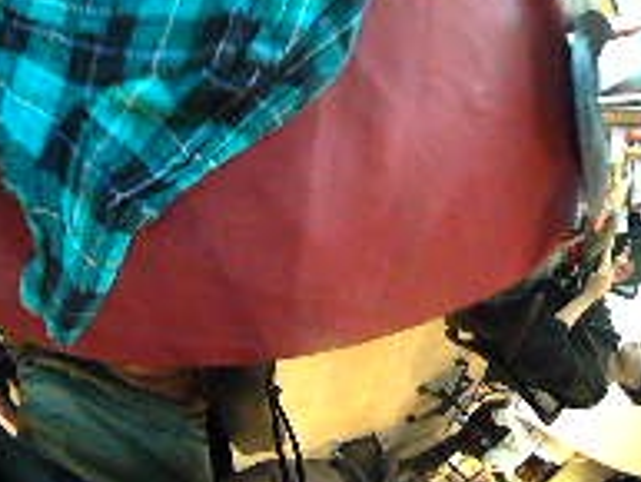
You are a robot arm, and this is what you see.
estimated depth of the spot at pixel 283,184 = 6.1 in.
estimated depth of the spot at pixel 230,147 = 5.5 in.
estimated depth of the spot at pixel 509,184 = 9.9 in.
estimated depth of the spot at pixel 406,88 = 6.5 in.
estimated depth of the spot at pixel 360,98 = 6.1 in.
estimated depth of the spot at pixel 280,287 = 7.0 in.
